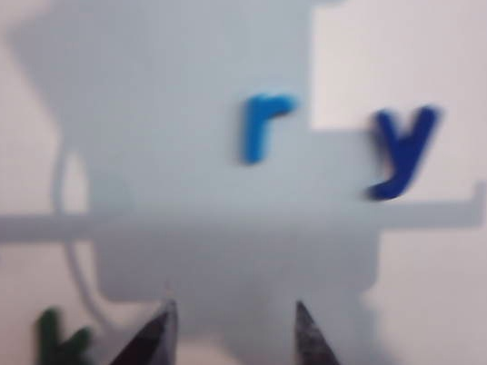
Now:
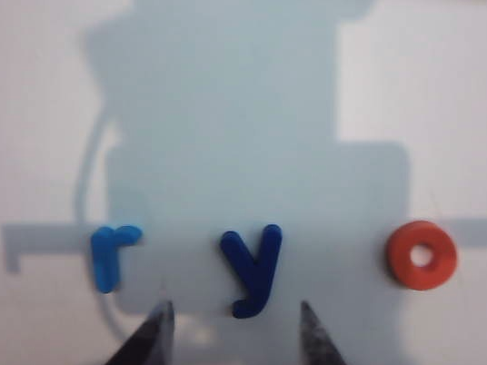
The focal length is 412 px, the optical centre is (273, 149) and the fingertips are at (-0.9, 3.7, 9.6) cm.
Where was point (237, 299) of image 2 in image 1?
[374, 183]
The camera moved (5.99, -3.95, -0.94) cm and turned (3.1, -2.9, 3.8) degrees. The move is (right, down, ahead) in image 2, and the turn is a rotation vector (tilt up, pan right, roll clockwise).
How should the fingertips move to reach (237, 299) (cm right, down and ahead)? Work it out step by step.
Same point in image 1: (374, 183)
Lens distortion: small
Without the rotation = (374, 183) rotated by (-3.1, 2.9, -3.8) degrees = (400, 199)
Disparity in x = 400 − 237 = 163 px
Pixels from centre = 400 − 273 = 127 px
Depth = (focal length × move right − pixels from centre × move ahead) ÷ disparity = (412 × 5.99 − 127 × (-0.94)) ÷ 163 = (2467.88 − (-119.38)) ÷ 163 = 2587.26 ÷ 163 = 15.9 cm
Right of the camera = (x − centre x) × depth ÷ focal length = (237 − 273) × 15.9 ÷ 412 = -1.4 cm
Down from the camera = (y − centre y) × depth ÷ focal length = (299 − 149) × 15.9 ÷ 412 = 5.8 cm
From the fingertips = (right, down, depth) − fingertips = (-1.4, 5.8, 15.9) − (-0.9, 3.7, 9.6) = (-0.5, 2.1, 6.3) cm
Between the fingers? no
